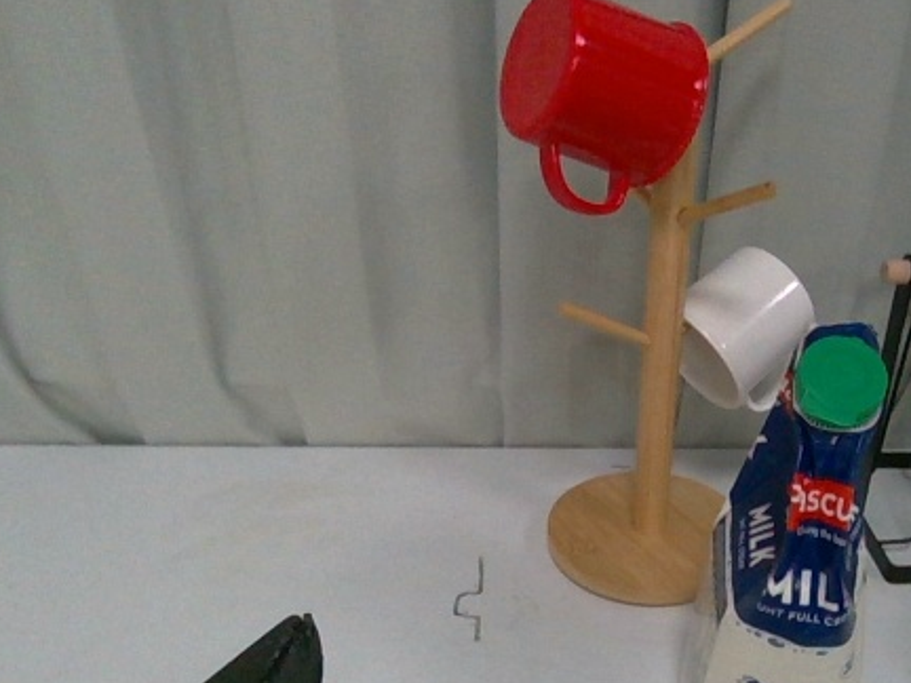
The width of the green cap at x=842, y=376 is 2.8 cm.
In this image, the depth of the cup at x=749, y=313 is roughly 44.7 cm.
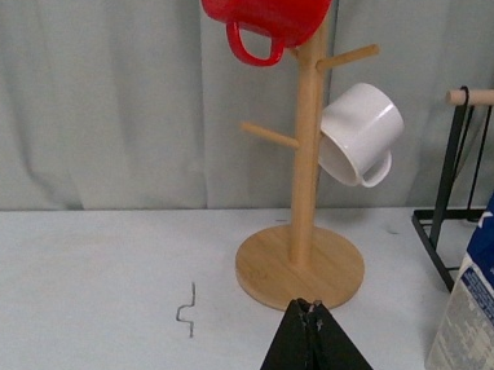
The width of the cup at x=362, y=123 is 6.3 cm.
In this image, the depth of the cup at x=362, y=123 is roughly 42.8 cm.
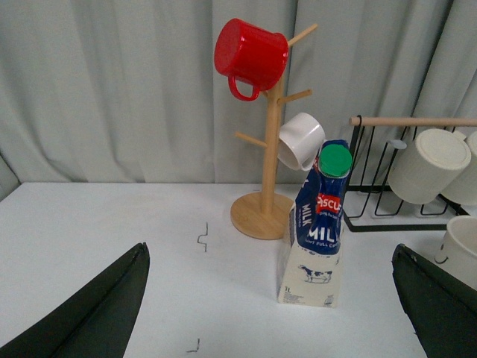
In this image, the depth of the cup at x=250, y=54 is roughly 33.4 cm.
